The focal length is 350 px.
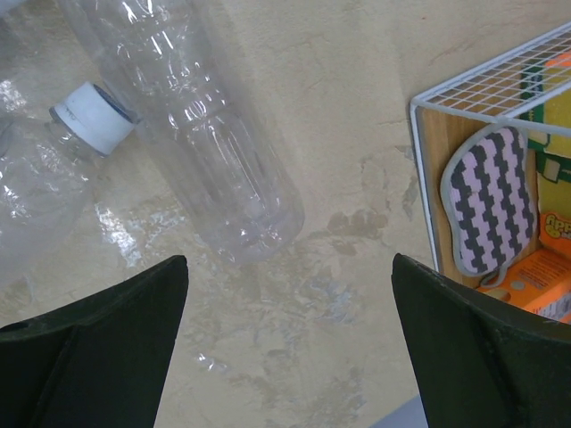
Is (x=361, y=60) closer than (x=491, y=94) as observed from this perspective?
Yes

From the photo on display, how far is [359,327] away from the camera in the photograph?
35.7 centimetres

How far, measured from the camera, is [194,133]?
16.9 cm

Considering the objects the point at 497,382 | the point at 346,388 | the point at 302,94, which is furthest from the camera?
the point at 346,388

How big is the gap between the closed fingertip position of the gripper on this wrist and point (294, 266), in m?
0.148

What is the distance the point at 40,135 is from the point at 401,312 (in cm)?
18.2

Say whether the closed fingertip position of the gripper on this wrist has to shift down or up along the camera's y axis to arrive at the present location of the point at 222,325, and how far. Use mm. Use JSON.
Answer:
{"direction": "down", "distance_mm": 71}

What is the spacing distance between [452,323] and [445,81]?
237 millimetres

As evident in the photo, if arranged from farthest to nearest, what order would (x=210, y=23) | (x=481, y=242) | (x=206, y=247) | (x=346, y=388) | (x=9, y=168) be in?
1. (x=346, y=388)
2. (x=481, y=242)
3. (x=206, y=247)
4. (x=210, y=23)
5. (x=9, y=168)

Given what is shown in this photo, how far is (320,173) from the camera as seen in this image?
10.55 inches

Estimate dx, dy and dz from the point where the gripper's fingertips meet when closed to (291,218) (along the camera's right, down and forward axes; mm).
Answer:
(1, -19, 45)

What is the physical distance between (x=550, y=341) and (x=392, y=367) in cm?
38.8

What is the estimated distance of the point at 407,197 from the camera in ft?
1.009

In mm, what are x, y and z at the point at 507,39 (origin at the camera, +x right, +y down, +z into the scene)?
(171, -144, 277)

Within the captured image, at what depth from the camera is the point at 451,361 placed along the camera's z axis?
0.303 feet

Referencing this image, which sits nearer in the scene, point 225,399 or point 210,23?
point 210,23

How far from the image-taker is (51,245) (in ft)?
0.662

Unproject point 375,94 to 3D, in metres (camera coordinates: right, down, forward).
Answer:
(0.060, -0.092, 0.256)

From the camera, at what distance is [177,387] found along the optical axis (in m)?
0.307

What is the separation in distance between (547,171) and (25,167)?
1.286 feet

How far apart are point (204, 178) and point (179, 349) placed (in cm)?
17.6

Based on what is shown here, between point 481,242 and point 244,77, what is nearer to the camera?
point 244,77

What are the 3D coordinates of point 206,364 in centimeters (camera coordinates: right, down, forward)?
(-7.6, 12.7, 30.7)

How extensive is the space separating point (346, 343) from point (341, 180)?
7.07 inches

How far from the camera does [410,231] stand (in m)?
0.326

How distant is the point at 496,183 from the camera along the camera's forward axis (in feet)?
0.960

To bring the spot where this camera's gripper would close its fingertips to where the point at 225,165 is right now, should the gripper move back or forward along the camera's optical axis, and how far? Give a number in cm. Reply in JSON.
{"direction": "forward", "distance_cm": 2.8}
